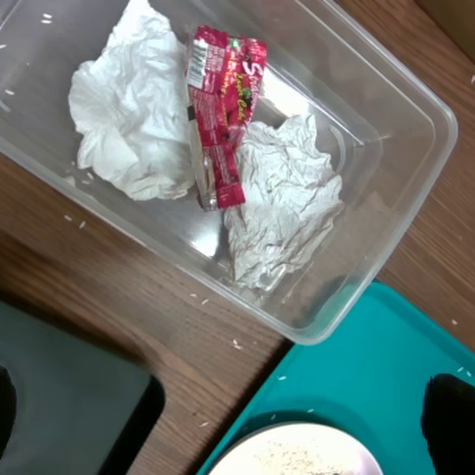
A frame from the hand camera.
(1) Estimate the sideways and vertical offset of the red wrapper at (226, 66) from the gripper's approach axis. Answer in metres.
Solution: Move 0.004 metres to the right and 0.047 metres up.
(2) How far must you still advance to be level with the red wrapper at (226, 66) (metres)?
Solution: 0.278 metres ahead.
